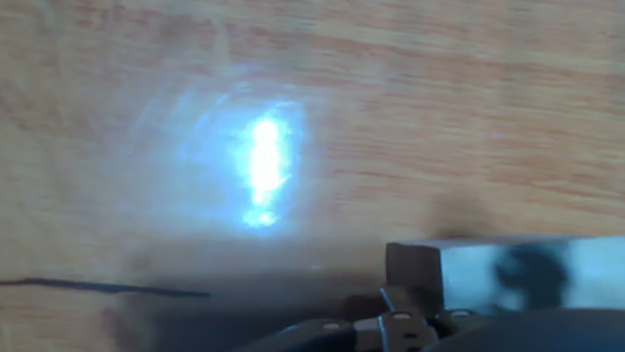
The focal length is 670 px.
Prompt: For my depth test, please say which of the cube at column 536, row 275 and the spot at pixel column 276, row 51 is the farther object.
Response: The spot at pixel column 276, row 51.

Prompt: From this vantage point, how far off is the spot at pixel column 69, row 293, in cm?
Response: 24.1 centimeters.

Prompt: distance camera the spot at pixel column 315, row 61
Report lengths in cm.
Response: 26.1 centimeters.

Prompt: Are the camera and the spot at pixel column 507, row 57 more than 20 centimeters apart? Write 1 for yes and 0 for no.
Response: 1

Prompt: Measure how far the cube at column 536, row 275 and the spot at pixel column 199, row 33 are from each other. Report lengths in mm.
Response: 151 millimeters.

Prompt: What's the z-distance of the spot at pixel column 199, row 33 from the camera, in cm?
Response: 25.5 centimeters.

